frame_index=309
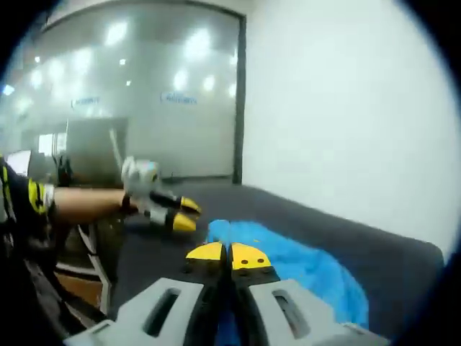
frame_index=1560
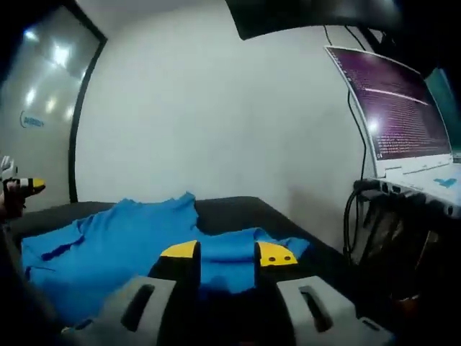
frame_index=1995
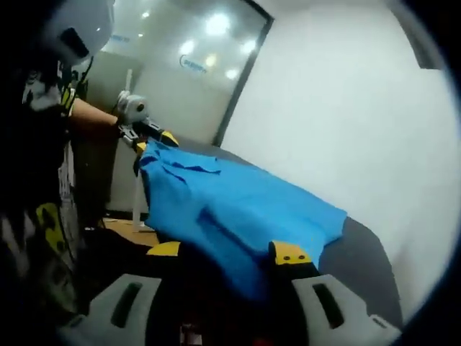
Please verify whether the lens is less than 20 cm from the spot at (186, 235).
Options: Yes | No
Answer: Yes
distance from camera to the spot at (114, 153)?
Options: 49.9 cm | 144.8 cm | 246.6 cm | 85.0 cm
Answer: 85.0 cm
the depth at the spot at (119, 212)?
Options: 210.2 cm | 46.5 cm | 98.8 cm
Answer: 98.8 cm
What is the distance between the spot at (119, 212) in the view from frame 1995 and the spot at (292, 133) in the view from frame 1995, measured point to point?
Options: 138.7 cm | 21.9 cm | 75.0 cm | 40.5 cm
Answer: 138.7 cm
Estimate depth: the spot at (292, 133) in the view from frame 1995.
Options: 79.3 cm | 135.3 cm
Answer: 79.3 cm
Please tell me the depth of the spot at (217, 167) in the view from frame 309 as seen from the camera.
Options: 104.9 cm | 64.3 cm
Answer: 104.9 cm
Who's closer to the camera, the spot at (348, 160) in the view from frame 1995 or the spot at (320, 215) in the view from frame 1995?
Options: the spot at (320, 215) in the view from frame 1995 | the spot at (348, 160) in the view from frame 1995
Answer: the spot at (320, 215) in the view from frame 1995
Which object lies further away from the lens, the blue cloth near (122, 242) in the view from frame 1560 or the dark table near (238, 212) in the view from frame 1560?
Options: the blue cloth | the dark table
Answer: the dark table
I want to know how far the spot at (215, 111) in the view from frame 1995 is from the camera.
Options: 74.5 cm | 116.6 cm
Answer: 116.6 cm
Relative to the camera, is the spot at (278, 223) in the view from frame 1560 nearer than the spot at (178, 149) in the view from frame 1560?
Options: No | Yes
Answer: Yes
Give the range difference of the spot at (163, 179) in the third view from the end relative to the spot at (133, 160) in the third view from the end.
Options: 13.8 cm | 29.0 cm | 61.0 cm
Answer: 61.0 cm
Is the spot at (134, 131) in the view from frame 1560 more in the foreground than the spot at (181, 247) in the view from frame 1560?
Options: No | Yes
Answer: No
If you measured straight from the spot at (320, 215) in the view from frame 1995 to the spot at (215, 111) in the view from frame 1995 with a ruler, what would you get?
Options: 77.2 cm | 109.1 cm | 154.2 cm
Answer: 109.1 cm
